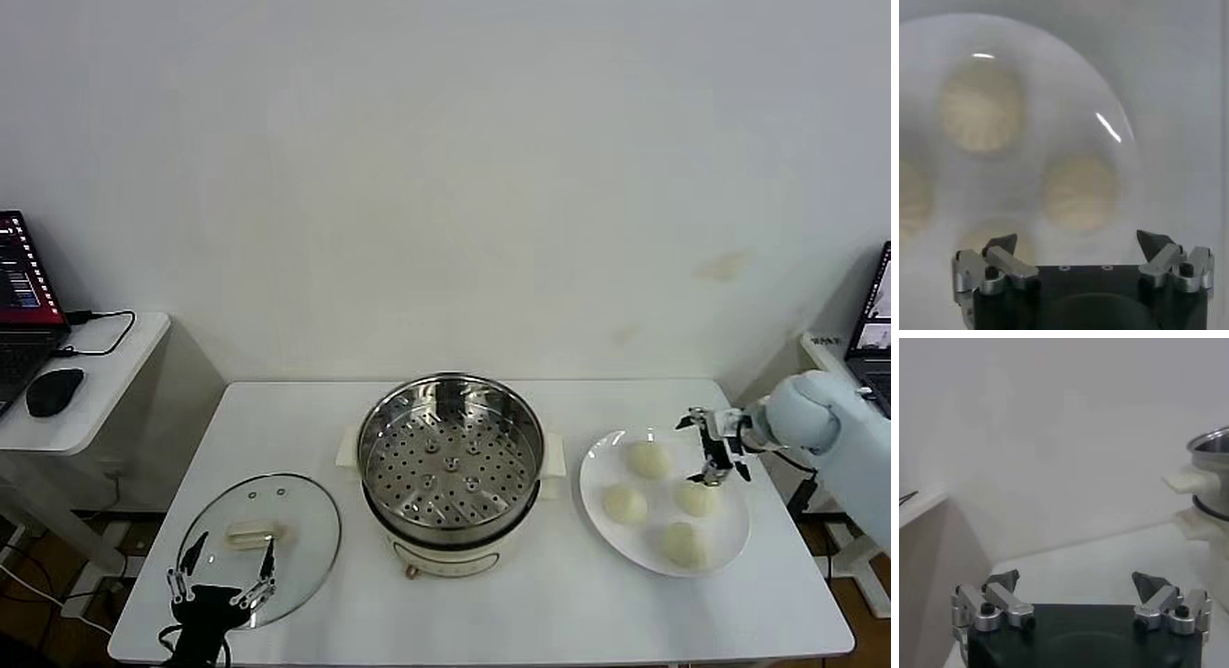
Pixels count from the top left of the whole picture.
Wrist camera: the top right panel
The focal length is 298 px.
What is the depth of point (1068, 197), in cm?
30.7
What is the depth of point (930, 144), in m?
0.26
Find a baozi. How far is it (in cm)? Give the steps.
Location: (1079, 192)
Edges: (1080, 156), (1080, 229)
Size in pixels = 229 − 156 = 73 px
Actual size ≈ 7.7 cm
Distance = focal length × actual size / size in pixels = 298 × 7.7 / 73 = 31.4 cm
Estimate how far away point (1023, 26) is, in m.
0.27
